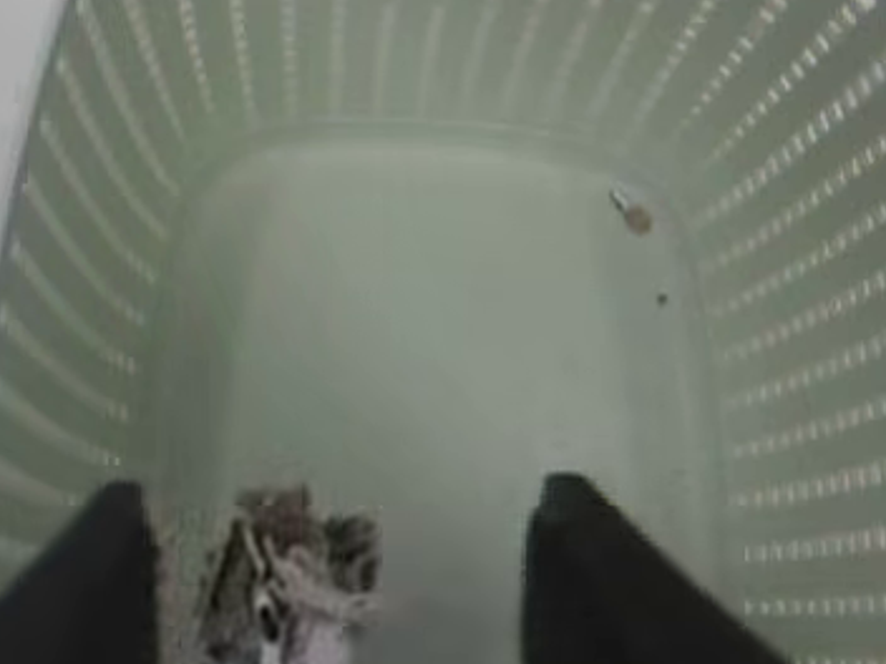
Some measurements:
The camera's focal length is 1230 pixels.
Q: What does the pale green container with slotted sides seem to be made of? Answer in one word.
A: Plastic
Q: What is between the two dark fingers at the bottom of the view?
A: A crumpled-looking dark and whitish clump
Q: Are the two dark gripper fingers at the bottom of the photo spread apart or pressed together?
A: Spread apart
Q: What advance is still needed to bring the fingertips level with the spot located at (283,632)?
A: around 10.7 centimetres
